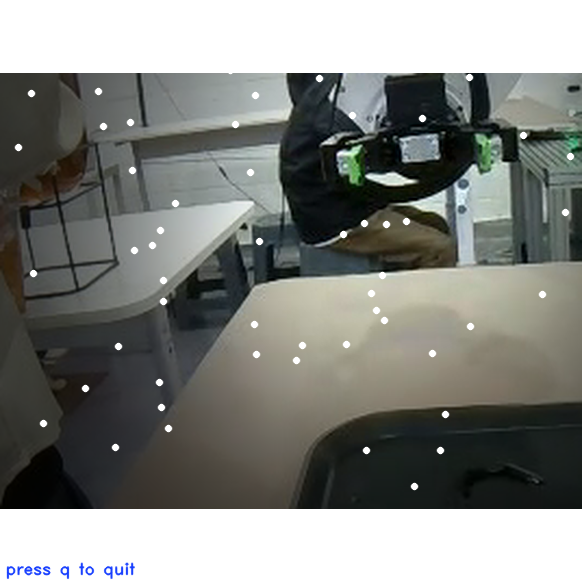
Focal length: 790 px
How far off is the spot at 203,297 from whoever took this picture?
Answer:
roughly 11.6 ft
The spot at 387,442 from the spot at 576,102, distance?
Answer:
roughly 8.6 ft
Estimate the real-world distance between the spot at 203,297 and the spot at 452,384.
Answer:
roughly 9.8 ft
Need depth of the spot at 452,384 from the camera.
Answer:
roughly 1.9 ft
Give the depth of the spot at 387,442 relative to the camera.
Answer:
roughly 1.7 ft
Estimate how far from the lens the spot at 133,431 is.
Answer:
roughly 8.3 ft
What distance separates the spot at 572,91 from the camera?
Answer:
roughly 9.2 ft
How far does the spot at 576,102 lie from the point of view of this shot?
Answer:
roughly 9.2 ft
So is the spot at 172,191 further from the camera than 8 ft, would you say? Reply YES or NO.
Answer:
YES
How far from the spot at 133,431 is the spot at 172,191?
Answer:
roughly 5.4 ft
